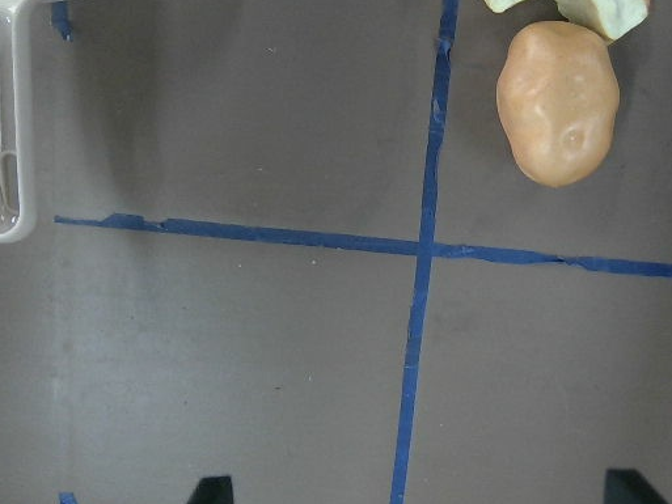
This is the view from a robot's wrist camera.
In this image, the depth of point (638, 351) is roughly 35.9 cm.
In this image, the depth of point (489, 309) is roughly 36.1 cm.
The distance from the camera to point (451, 437) is 37.5 cm.
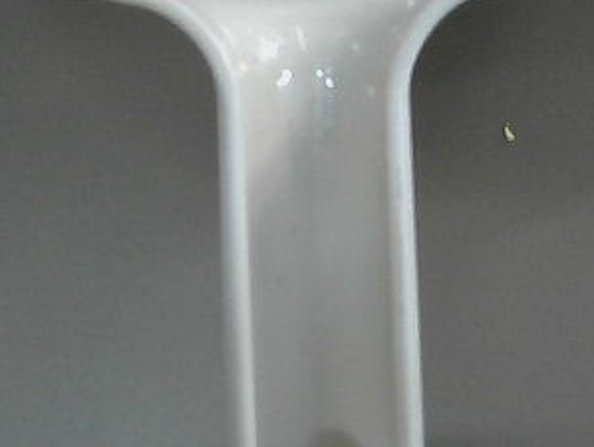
In this image, the depth of point (519, 215) is roughly 22.4 cm.
In this image, the depth of point (12, 183) is roughly 22.1 cm.
The distance from the camera to point (487, 217) is 22.4 cm.
